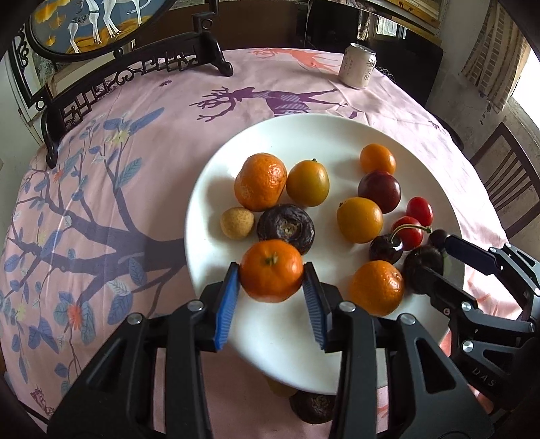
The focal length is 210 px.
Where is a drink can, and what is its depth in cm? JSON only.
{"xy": [358, 66], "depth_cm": 28.9}
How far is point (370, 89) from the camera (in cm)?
33.8
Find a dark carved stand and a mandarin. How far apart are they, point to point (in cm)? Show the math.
Dark carved stand: at (209, 52), depth ≈ 30.5 cm
Mandarin: at (272, 270), depth ≈ 10.3 cm
Gap across the image ≈ 36.9 cm
Depth gap = 30.5 - 10.3 = 20.2 cm
Straight-line distance = sqrt(gap across the image^2 + depth gap^2) = sqrt(36.9^2 + 20.2^2) = 42.1 cm
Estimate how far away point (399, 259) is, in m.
0.155
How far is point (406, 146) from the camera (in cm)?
24.8
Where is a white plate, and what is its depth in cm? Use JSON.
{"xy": [304, 142], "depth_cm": 20.6}
